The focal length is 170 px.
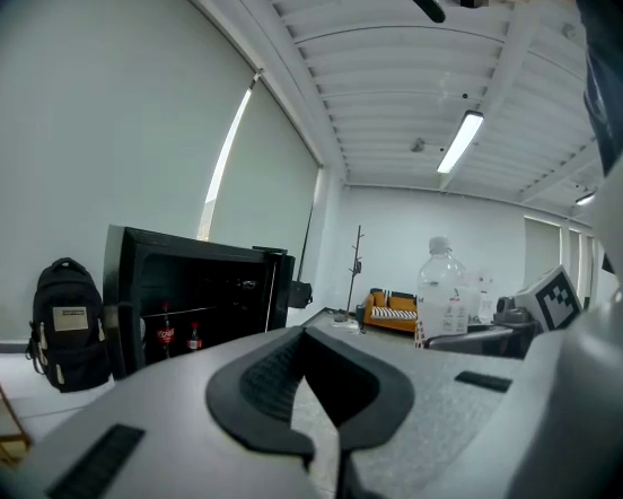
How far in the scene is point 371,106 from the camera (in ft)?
5.21

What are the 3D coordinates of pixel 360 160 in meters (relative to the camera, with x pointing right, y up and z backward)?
(0.900, 1.604, -2.815)

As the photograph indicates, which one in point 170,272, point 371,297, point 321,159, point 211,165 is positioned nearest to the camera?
point 170,272

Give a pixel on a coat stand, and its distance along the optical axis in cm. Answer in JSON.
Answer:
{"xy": [357, 270], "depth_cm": 276.6}

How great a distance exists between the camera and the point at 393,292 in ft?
9.88

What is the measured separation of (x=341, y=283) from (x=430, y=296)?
326.7cm

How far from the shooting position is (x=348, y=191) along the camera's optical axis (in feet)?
11.31

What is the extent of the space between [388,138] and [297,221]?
1807 mm

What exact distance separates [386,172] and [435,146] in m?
1.13

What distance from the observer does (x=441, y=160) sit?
177.4 cm

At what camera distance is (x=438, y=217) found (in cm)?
288.4

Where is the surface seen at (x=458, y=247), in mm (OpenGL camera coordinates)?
(2849, 20, -2720)

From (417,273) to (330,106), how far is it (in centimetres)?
308.0

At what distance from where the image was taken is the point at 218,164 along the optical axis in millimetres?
983

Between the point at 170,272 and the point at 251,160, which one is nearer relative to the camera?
the point at 170,272

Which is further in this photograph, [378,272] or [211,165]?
[378,272]

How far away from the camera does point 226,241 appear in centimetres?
118.0

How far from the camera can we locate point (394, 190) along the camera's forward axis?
3.17 m
